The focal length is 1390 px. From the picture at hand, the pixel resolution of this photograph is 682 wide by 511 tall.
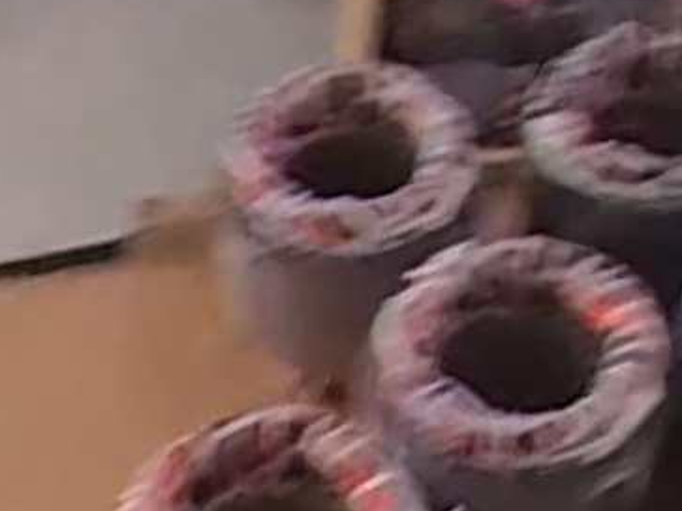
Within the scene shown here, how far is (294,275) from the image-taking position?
0.783 meters

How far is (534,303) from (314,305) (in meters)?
0.144

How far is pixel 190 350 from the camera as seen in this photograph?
953 millimetres

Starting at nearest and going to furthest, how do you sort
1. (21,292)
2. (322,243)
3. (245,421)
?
(245,421)
(322,243)
(21,292)

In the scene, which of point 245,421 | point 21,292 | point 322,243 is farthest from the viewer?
point 21,292

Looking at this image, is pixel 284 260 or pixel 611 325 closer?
pixel 611 325

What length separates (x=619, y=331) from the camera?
677 millimetres

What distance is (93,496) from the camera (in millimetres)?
970

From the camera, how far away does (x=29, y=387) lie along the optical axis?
3.094 ft

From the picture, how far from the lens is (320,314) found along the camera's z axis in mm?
810

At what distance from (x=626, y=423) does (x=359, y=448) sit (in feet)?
0.411

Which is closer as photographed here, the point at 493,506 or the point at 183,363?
the point at 493,506

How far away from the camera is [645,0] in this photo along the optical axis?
2072 mm

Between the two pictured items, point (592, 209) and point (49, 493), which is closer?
point (592, 209)

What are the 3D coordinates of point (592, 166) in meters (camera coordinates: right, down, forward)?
(0.141, -0.050, 0.771)

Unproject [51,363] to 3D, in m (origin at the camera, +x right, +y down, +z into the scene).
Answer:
(-0.194, 0.072, 0.940)

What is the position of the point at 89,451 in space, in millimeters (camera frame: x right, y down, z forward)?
(-173, 135, 964)

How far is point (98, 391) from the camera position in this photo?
952 mm

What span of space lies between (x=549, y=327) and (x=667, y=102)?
0.235 metres

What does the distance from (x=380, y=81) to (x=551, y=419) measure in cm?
27.1

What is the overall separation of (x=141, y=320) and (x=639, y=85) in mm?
364

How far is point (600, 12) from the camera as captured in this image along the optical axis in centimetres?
198.2

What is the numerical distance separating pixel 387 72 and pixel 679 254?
204 millimetres
